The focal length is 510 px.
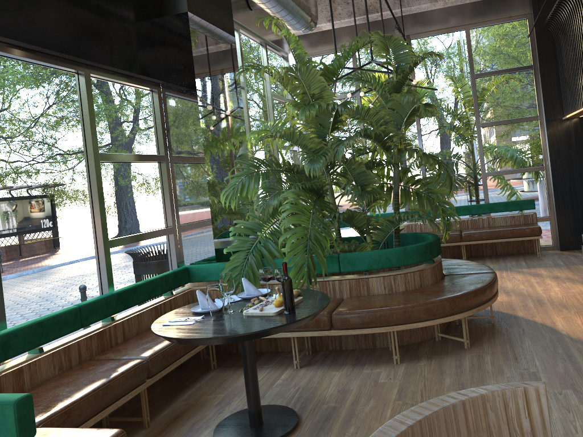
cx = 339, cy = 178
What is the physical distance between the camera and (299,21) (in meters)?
6.37

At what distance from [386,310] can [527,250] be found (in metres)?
4.88

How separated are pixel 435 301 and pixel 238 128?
2970mm

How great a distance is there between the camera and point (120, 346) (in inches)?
145

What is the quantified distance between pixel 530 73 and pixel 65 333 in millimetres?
7347

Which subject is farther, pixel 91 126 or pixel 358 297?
pixel 358 297

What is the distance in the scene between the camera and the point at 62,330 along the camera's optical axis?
3.30m

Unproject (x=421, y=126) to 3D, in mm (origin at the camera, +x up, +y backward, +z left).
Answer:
(873, -8565, -1376)

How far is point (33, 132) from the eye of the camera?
3.50 metres

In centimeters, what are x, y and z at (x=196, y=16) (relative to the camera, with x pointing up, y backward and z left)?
(160, -503, 142)

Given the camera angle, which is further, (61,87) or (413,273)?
(413,273)

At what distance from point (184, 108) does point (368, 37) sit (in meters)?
2.21

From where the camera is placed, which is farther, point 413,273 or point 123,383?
point 413,273

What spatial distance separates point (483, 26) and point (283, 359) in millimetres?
6264

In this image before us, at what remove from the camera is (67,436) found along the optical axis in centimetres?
231

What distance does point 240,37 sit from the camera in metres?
6.95

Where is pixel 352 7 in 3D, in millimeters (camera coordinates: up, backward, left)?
(2601, -7712, -194)

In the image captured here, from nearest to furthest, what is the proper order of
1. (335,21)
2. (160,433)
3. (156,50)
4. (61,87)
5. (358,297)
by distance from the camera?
(160,433), (61,87), (358,297), (156,50), (335,21)

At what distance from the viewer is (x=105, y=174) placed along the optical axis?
415cm

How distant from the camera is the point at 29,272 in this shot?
11.0 feet

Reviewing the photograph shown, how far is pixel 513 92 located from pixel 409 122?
1.74 m

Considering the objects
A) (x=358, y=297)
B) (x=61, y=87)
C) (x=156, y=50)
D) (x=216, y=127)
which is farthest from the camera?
(x=216, y=127)

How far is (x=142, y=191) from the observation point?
4592mm
